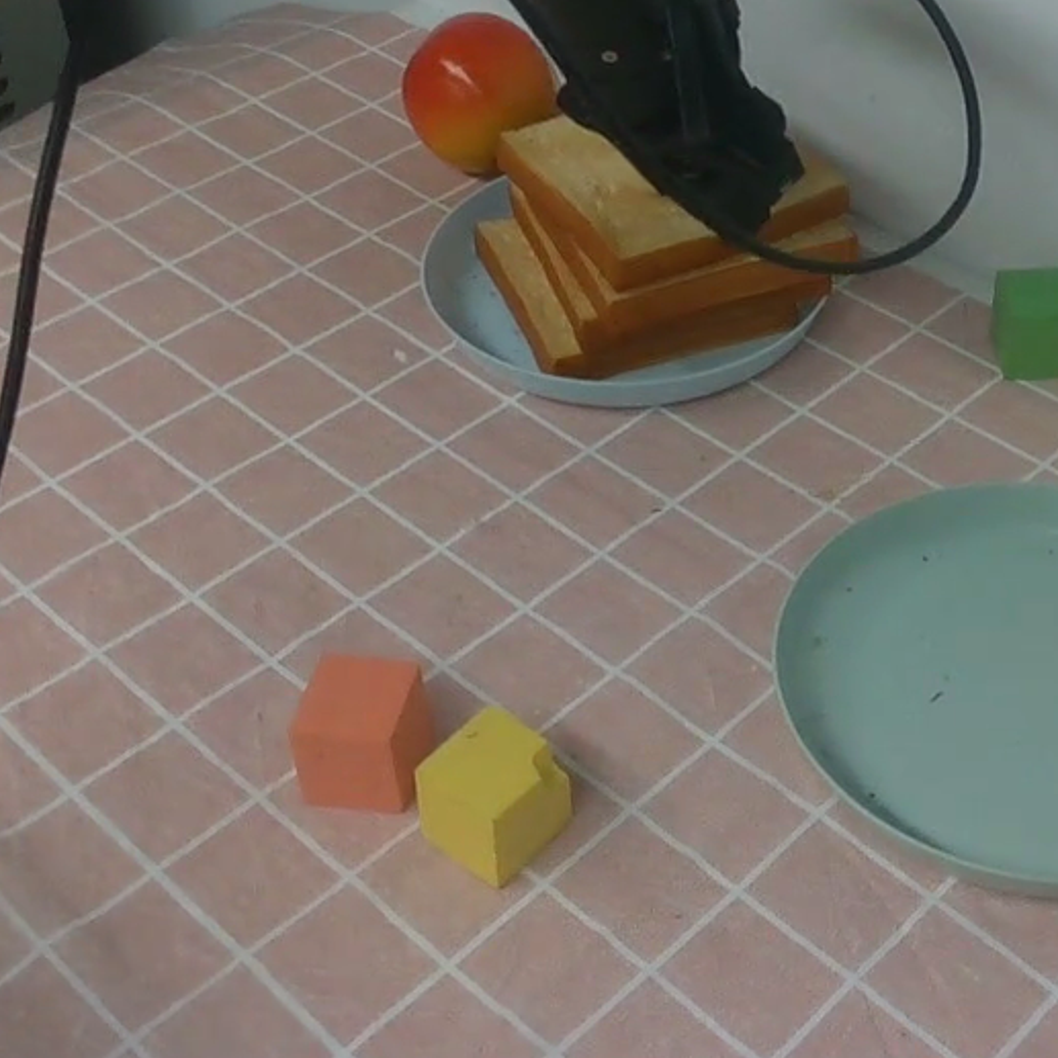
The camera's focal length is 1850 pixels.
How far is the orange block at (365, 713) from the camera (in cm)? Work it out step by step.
Actual span ~ 5.1 cm
Opposite edges: (357, 809), (370, 656)
Span in the image = sqrt((370 - 357)**2 + (809 - 656)**2) = 154 px
Distance from the camera = focal length * actual span / span in the image = 1850 * 5.1 / 154 = 61.3 cm
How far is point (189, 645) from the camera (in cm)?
68.7
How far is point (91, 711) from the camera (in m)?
0.66
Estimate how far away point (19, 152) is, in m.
0.97
